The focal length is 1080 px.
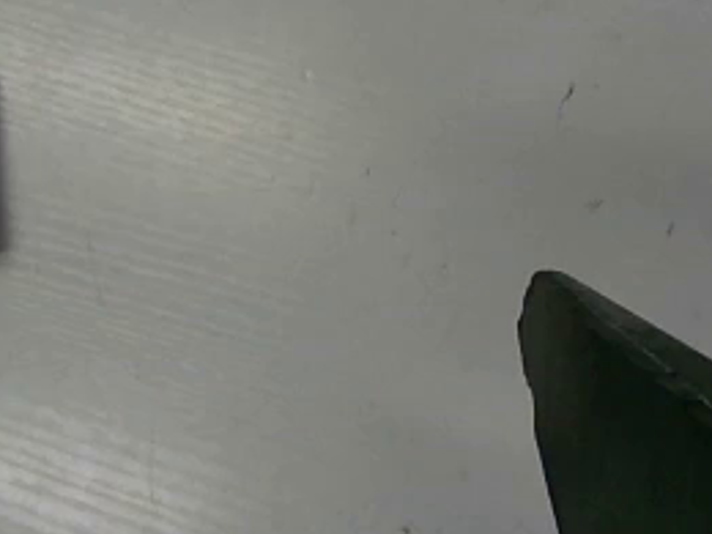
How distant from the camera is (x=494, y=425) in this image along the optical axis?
0.969 feet

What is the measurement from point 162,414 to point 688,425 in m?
0.230

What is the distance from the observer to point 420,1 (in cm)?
30.0

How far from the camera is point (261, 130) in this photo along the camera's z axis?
306mm

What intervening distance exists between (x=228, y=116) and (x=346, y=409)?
0.292 ft

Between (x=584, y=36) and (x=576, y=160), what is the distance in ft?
0.110

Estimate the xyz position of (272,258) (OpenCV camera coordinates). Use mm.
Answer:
(-24, -3, 305)

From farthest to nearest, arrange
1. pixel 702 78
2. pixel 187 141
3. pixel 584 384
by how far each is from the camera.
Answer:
1. pixel 187 141
2. pixel 702 78
3. pixel 584 384

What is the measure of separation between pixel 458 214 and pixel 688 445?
20.3 cm

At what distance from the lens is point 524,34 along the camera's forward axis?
29.6 cm

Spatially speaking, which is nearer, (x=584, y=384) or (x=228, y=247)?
(x=584, y=384)

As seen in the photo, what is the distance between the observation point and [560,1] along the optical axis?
11.60 inches

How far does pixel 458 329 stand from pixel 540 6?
0.091 meters

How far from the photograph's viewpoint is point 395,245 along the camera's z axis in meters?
0.300

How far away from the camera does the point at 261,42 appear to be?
307 millimetres

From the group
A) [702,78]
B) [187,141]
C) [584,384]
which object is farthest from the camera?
[187,141]

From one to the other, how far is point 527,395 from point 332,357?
0.053 m

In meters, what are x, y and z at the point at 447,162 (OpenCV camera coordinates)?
(0.025, -0.029, 0.298)

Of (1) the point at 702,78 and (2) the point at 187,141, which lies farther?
(2) the point at 187,141

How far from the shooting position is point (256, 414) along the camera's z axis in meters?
0.305

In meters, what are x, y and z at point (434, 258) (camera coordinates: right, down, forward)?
(0.021, -0.003, 0.298)

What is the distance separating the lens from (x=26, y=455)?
1.032 feet
